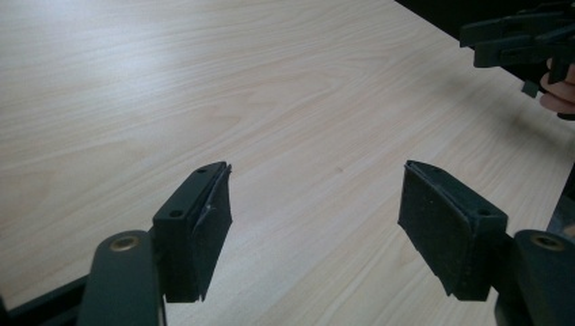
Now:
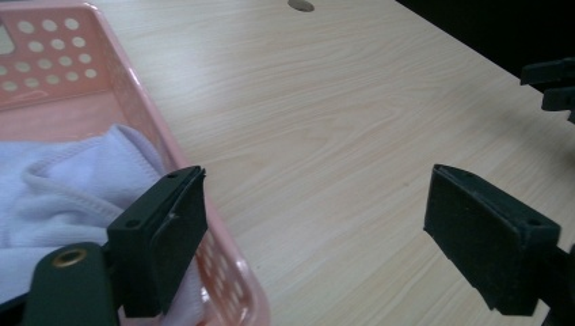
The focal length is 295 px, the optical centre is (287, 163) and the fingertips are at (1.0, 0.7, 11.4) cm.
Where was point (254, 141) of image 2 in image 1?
[137, 123]
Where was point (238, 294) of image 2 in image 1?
out of view
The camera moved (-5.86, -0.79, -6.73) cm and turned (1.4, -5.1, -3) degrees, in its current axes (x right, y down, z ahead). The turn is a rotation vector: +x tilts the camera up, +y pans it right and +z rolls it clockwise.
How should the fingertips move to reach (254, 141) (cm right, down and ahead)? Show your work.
Same point in image 1: (137, 123)
Lens distortion: small
With the camera's turn undone = (137, 123) rotated by (-1.4, 5.1, 3) degrees = (171, 125)
Parallax in x = 171 - 254 = -83 px
Pixels from centre = 171 - 287 = -116 px
Depth = (focal length * move right - pixels from centre * move ahead) / parallax = (295 * (-5.86) - (-116) * (-6.73)) / (-83) = (-1728.7 - 780.68) / (-83) = -2509.38 / (-83) = 30.2 cm
Right of the camera = (x - centre x) * depth / focal length = (254 - 287) * 30.2 / 295 = -3.4 cm
Down from the camera = (y - centre y) * depth / focal length = (141 - 163) * 30.2 / 295 = -2.3 cm
Offset = (right, down, depth) - fingertips = (-3.4, -2.3, 30.2) - (1.0, 0.7, 11.4) = (-4.4, -3.0, 18.8) cm
Would the fingertips close on that exact spot? no
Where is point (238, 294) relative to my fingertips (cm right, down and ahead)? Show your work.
Same point in image 1: out of view, so can't triangulate
Depth ~ 14.8 cm
Right of the camera = (x - centre x) * depth / focal length = (238 - 287) * 14.8 / 295 = -2.5 cm
Down from the camera = (y - centre y) * depth / focal length = (294 - 163) * 14.8 / 295 = 6.6 cm
Offset = (right, down, depth) - fingertips = (-2.5, 6.6, 14.8) - (1.0, 0.7, 11.4) = (-3.5, 5.9, 3.4) cm
Would the fingertips close on that exact spot? no
